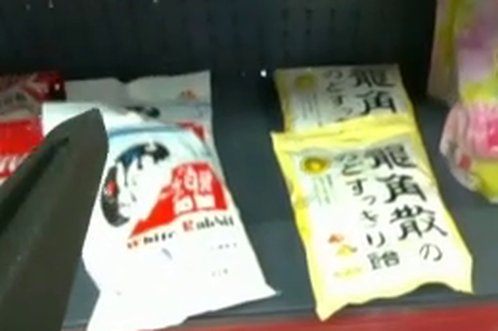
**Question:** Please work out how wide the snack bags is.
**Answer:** Around 11.3 cm

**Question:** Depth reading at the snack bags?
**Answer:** Around 48.4 cm

